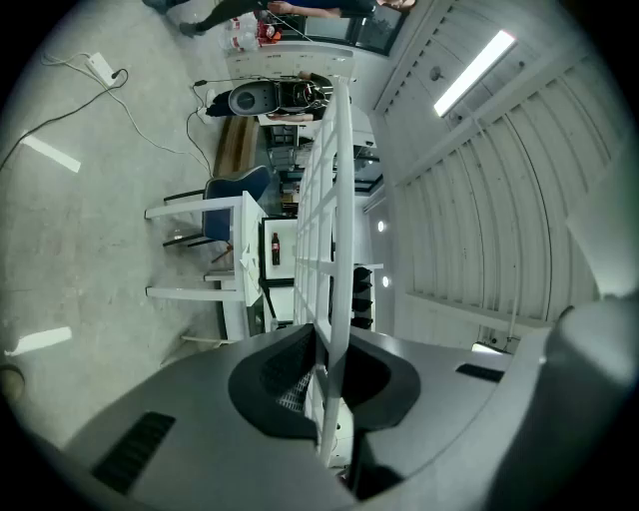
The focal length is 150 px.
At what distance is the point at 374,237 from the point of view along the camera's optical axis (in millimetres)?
4201

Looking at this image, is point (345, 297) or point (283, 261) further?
point (283, 261)

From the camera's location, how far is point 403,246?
226.6 cm

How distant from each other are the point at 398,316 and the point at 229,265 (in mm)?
2747

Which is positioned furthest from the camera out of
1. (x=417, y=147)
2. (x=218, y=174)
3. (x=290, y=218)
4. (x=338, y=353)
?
(x=417, y=147)

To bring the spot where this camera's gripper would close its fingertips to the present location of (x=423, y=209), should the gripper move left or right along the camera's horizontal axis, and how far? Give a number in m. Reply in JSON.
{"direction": "right", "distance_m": 1.569}

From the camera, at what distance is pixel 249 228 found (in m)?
0.74

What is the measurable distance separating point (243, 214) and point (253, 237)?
15.5 cm

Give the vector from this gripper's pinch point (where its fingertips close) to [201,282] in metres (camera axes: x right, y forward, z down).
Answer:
(-1.167, 1.155, 0.240)

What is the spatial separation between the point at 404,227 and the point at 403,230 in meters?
0.06

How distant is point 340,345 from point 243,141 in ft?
8.75

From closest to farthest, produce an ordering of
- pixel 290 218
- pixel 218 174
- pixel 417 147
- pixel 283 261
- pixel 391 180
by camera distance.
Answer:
pixel 290 218
pixel 283 261
pixel 218 174
pixel 417 147
pixel 391 180

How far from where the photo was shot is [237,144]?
1752 millimetres

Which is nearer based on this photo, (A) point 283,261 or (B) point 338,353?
(B) point 338,353

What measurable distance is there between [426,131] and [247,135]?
2703 millimetres

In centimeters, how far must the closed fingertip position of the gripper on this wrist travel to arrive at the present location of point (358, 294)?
161.1

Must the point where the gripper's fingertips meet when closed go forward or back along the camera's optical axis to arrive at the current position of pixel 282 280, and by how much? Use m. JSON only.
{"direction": "forward", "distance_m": 0.774}

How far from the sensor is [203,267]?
1319 mm

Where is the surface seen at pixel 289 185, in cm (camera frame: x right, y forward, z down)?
(-91.7, 446.9, -215.7)

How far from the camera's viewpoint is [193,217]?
3.976 ft

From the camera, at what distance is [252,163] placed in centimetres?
217.3

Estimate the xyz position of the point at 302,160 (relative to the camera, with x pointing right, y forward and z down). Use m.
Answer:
(-0.453, 3.830, -2.624)

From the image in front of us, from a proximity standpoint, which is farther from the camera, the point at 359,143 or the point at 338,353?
the point at 359,143

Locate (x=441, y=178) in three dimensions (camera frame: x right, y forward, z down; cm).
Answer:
(161.5, 152.6, -98.8)

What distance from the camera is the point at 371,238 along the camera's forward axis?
166.32 inches

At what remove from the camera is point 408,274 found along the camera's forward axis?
2.24 meters

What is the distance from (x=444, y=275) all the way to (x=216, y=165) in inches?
125.70
